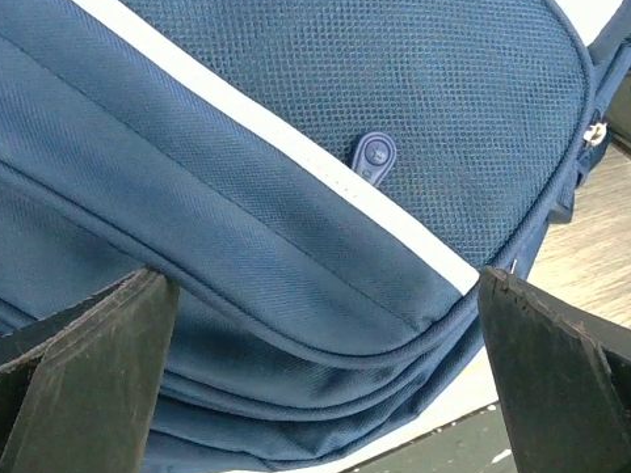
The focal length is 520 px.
* **estimated depth of the spot at x=118, y=302:** 4.6 inches
* **the spot at x=295, y=435 depth value:** 7.1 inches
* **viewer distance to the spot at x=133, y=34:** 5.3 inches
* **the spot at x=320, y=106 camera range:** 5.9 inches
* **depth reading for the spot at x=30, y=177:** 5.5 inches
* **the spot at x=412, y=110 distance from lens:** 6.3 inches
* **sensor-to-spot at x=438, y=319 distance:** 6.5 inches
